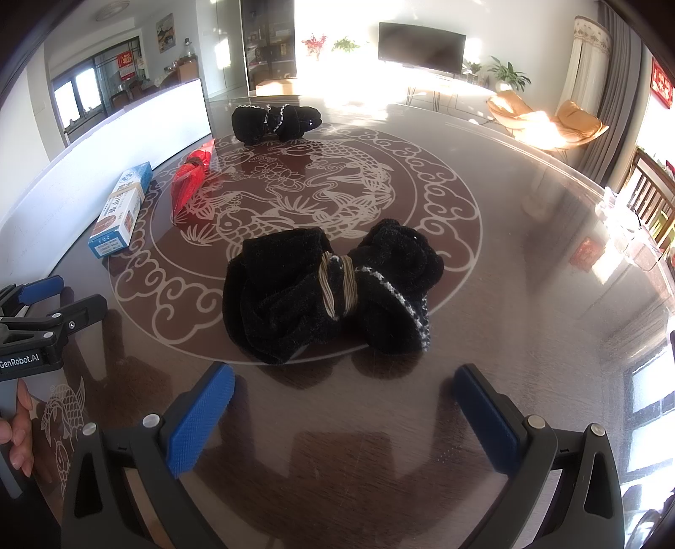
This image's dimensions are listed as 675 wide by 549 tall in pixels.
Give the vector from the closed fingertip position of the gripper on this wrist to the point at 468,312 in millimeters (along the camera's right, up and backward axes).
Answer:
(71, 23, -4)

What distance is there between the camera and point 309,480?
0.086 m

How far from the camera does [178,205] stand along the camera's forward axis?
0.590ft

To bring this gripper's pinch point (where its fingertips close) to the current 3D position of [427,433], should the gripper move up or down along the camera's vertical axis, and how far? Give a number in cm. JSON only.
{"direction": "down", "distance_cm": 2.7}

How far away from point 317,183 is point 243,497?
0.727ft

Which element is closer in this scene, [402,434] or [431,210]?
[402,434]

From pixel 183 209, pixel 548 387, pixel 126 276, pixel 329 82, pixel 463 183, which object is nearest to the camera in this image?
pixel 548 387

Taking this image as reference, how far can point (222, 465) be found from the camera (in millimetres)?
86

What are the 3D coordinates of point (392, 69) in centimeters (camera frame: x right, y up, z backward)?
(52.0, 217.4, -185.3)

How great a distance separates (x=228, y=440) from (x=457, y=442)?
0.102 metres

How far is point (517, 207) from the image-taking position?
201 millimetres

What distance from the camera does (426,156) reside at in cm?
24.9

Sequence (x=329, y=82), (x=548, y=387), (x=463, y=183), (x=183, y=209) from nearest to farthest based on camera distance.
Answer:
(x=548, y=387), (x=183, y=209), (x=463, y=183), (x=329, y=82)

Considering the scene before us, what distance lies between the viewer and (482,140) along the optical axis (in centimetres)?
30.9

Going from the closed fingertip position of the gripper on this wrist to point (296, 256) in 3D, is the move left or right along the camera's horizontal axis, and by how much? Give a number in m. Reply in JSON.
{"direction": "left", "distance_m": 0.019}

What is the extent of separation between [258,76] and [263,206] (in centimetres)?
359.6

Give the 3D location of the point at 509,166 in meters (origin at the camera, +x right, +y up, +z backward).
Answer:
(0.223, 0.162, -0.261)

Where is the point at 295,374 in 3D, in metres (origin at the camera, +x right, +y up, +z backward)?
(-0.021, -0.039, -0.114)

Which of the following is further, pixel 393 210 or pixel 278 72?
pixel 278 72

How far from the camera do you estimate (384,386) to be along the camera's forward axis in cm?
11.1

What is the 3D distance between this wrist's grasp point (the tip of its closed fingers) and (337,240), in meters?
0.077

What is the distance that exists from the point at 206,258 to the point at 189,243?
2.7 cm

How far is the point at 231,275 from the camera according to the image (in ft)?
0.377

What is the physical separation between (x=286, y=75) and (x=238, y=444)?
346.5 centimetres

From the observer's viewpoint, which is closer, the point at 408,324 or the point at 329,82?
the point at 408,324

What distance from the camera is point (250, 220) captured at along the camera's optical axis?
7.07 inches

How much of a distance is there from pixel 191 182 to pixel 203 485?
218 mm
